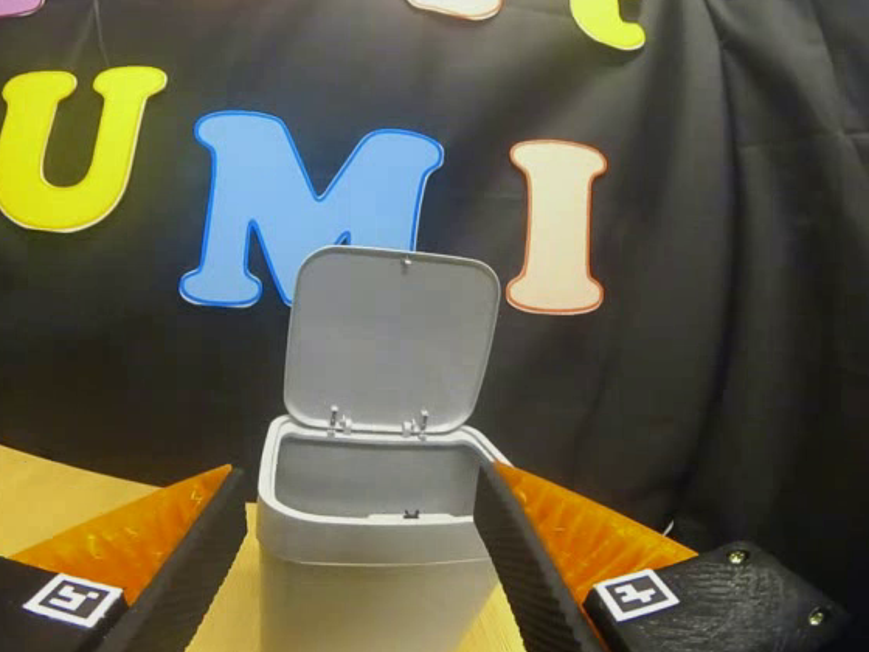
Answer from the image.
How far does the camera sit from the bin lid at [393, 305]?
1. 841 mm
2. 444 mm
2
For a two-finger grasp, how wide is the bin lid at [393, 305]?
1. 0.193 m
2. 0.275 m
1
